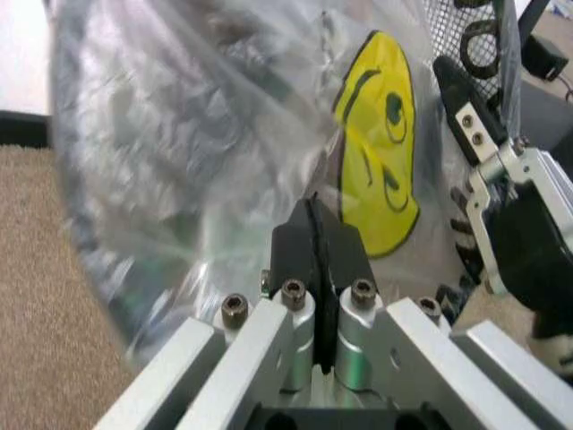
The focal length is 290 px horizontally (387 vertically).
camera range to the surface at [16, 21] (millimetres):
380
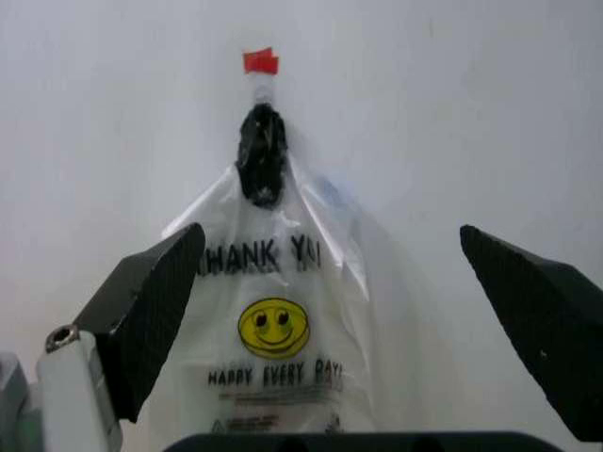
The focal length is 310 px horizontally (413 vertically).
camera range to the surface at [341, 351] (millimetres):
433
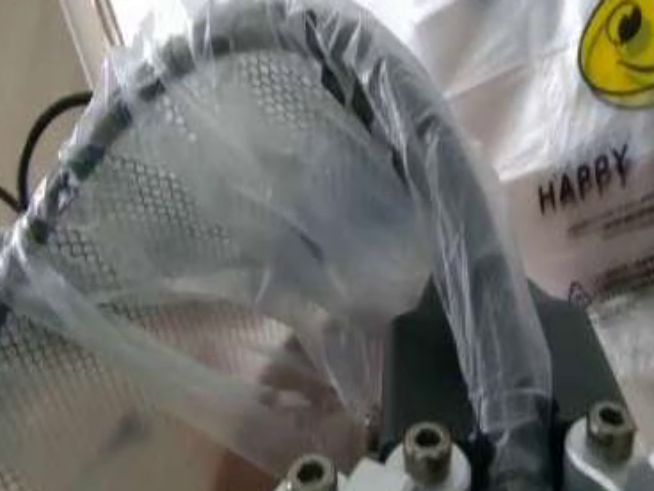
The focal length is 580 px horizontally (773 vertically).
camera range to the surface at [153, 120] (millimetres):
175
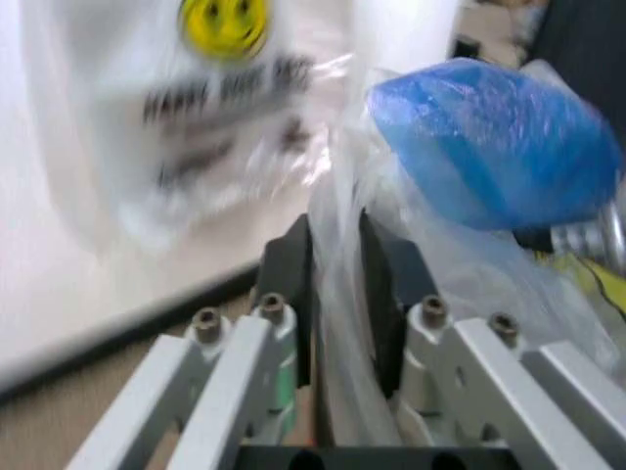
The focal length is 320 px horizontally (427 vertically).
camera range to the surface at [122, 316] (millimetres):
481
